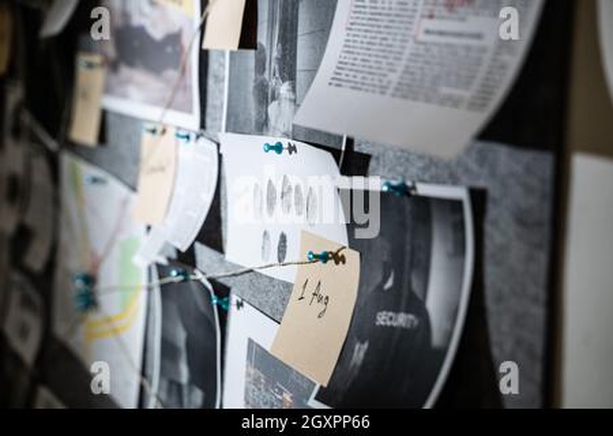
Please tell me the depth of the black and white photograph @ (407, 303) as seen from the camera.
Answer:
67.9 centimetres
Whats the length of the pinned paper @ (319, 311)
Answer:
9.2 centimetres
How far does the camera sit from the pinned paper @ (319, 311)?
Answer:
74.8 centimetres
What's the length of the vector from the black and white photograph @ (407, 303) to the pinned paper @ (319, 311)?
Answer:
8.9 centimetres
